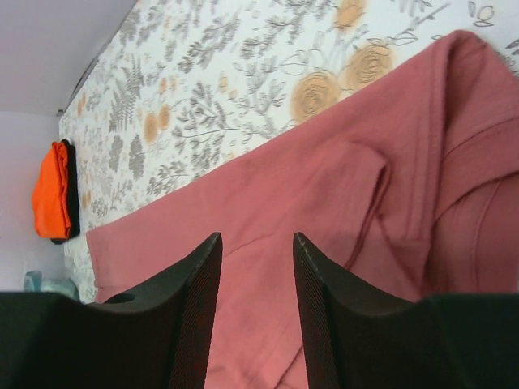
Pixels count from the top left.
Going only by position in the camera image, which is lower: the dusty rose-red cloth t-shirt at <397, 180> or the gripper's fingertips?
the gripper's fingertips
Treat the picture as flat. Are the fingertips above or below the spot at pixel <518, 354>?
above
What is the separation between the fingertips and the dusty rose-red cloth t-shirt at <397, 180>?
approx. 3 inches
